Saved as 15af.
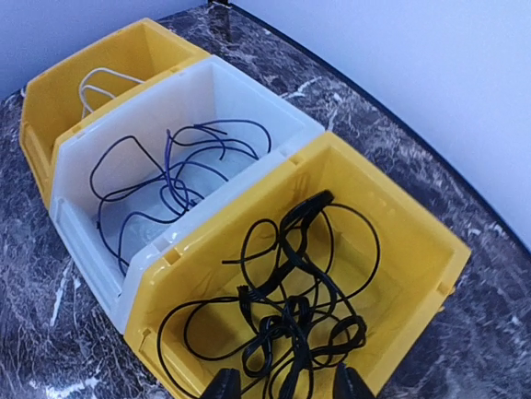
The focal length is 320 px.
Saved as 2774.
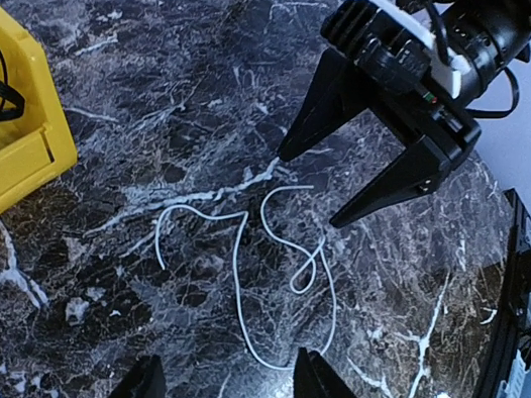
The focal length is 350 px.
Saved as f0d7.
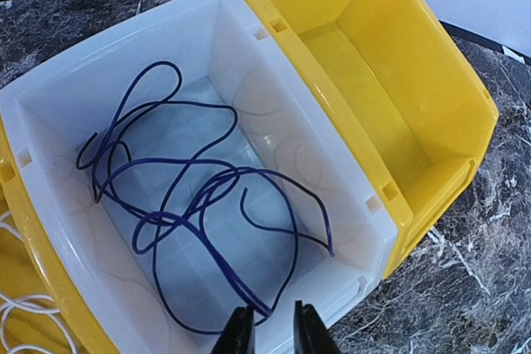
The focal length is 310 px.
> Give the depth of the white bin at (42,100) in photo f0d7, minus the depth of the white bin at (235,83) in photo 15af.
-4.5 inches.
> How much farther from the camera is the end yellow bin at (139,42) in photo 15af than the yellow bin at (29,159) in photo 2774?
4.3 inches.
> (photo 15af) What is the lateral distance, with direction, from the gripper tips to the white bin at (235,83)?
1.6 inches to the left.
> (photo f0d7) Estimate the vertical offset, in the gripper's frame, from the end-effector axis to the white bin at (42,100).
2.6 inches up.
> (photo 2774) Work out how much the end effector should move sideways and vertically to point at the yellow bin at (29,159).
4.1 inches to the left; 1.4 inches up.
